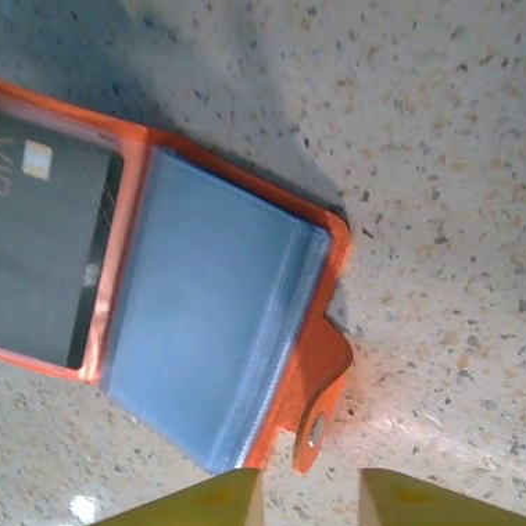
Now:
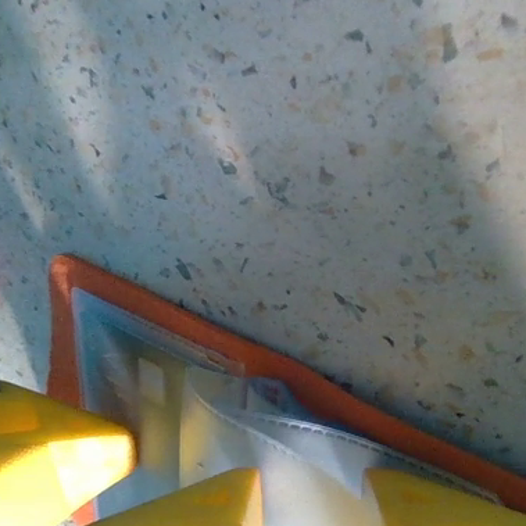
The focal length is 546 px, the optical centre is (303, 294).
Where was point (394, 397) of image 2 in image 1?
[220, 150]
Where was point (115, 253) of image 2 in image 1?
[76, 83]
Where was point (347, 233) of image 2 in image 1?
[203, 54]
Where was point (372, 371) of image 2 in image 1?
[210, 136]
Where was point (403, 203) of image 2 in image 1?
[229, 34]
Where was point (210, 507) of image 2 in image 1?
on the gripper
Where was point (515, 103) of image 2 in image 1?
out of view
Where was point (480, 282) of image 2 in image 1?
[260, 74]
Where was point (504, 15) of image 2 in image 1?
out of view
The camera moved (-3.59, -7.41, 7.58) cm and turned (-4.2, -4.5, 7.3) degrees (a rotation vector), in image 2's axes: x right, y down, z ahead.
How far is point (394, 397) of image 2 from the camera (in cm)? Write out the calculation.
Match in image 1: (220, 150)
Lens distortion: small
Without the rotation = (220, 150) rotated by (4.2, 4.5, -7.3) degrees = (242, 117)
Parallax in y = 117 - 397 = -280 px
Pixels from centre = 117 - 294 = -177 px
Depth = (focal length × move down - pixels from centre × move ahead) / parallax = (546 × (-7.41) - (-177) × 7.58) / (-280) = (-4045.86 - (-1341.66)) / (-280) = -2704.2 / (-280) = 9.7 cm
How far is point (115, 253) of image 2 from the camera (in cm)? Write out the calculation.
Match in image 1: (76, 83)
Lens distortion: small
Without the rotation = (76, 83) rotated by (4.2, 4.5, -7.3) degrees = (92, 71)
Parallax in y = 71 - 253 = -182 px
Pixels from centre = 71 - 294 = -223 px
Depth = (focal length × move down - pixels from centre × move ahead) / parallax = (546 × (-7.41) - (-223) × 7.58) / (-182) = (-4045.86 - (-1690.34)) / (-182) = -2355.52 / (-182) = 12.9 cm
